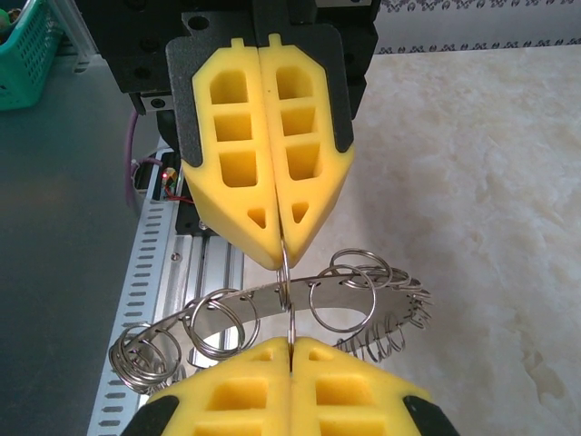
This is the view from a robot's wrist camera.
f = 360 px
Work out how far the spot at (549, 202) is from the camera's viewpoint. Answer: about 16.7 inches
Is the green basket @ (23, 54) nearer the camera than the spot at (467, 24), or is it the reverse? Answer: the green basket @ (23, 54)
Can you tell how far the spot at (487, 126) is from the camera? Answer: about 19.6 inches
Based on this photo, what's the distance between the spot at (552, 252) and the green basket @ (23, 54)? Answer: about 29.1 inches
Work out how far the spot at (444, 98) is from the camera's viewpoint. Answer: about 21.1 inches
